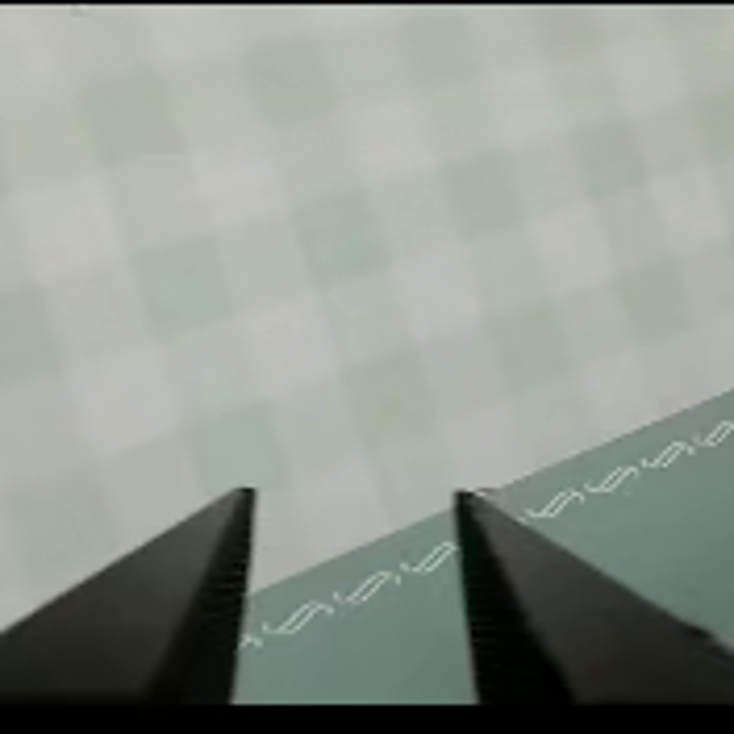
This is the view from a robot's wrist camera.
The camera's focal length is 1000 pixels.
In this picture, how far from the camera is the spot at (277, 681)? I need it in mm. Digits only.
439

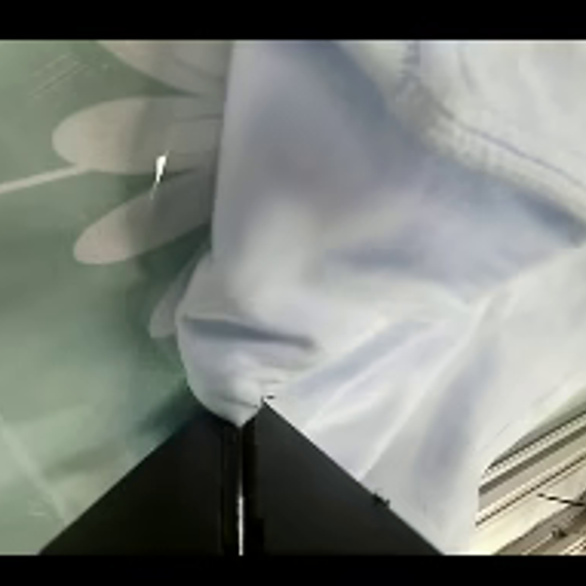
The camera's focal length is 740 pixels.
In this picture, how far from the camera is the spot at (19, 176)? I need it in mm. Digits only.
119

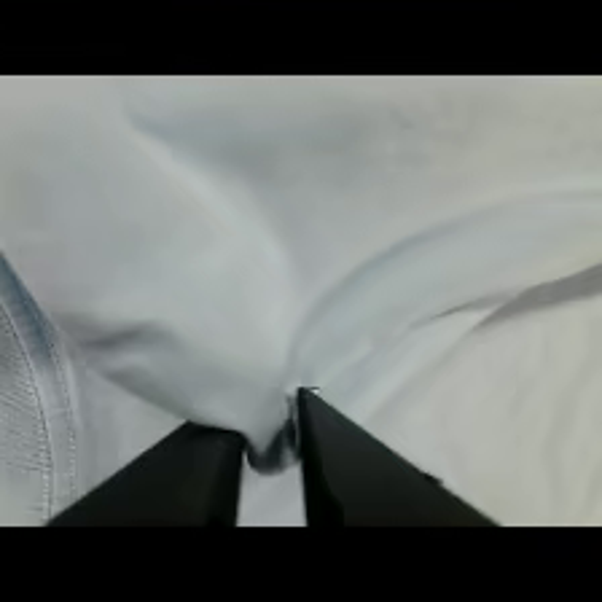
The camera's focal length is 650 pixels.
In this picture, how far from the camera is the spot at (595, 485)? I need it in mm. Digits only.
285

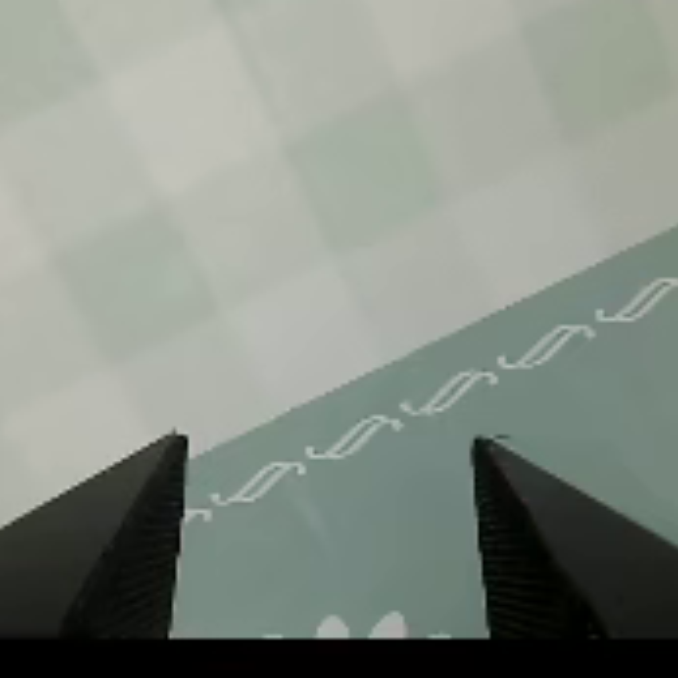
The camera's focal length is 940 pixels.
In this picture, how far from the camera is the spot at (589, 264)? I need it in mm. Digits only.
305

